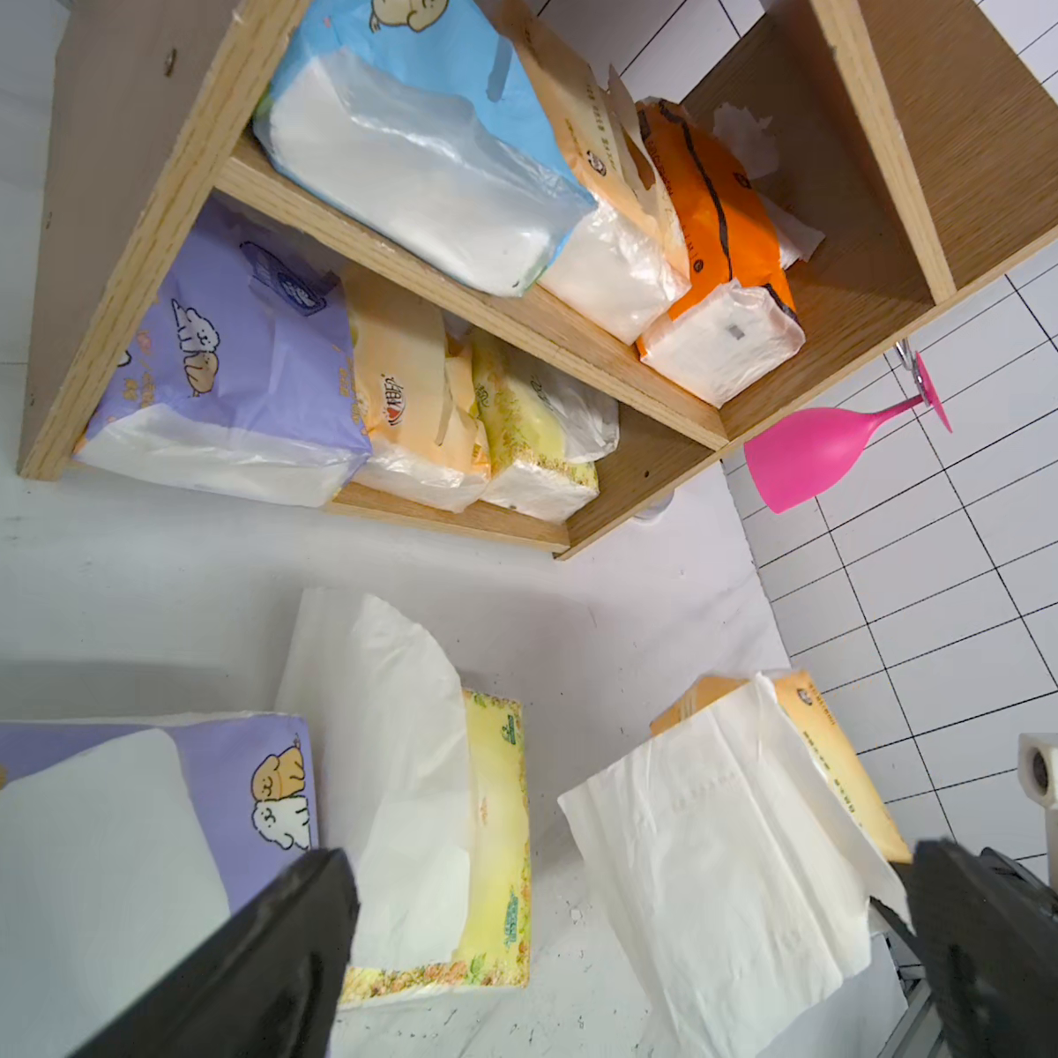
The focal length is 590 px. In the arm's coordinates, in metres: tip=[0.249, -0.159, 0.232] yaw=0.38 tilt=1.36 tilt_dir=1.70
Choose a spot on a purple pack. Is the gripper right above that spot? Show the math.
Purple pack: at (230, 394)
Going straight down, the gripper lands at: (111, 1014)
Gap right in the image ~ -0.076 m, ignoring height (the point only appears right of the landing spot because of the viewpoint)
Gap up in the image ~ 0.179 m
Image right, in the arm's axes = (cos(yaw), sin(yaw)) = (cos(0.38), sin(0.38)) = (0.929, 0.371)
Image up, in the arm's axes = (-sin(yaw), cos(yaw)) = (-0.371, 0.929)
Move = gap right * image right + gap up * image up = -0.076 * (0.929, 0.371) + 0.179 * (-0.371, 0.929) = (-0.137, 0.138) m
Goal = tip + move = (0.249, -0.159) + (-0.137, 0.138) = (0.112, -0.021) m
Distance to move = sqrt((-0.137)**2 + 0.138**2) = 0.194 m
Lined up (within 0.02 m)? 0.194 >= 0.02, so no
